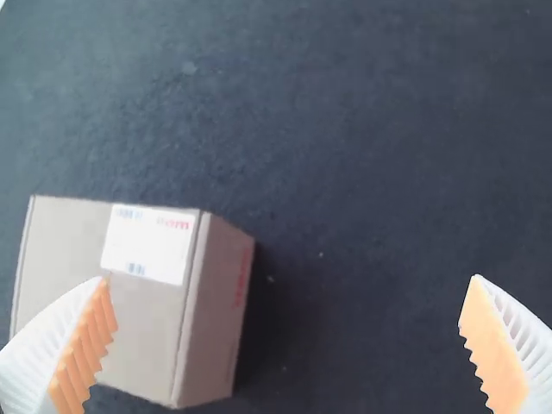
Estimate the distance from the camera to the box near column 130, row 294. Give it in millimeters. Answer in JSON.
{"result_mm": 297}

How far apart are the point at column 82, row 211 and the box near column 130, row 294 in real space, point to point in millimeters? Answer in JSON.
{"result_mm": 78}

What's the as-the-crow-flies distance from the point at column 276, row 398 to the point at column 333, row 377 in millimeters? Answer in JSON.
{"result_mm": 48}

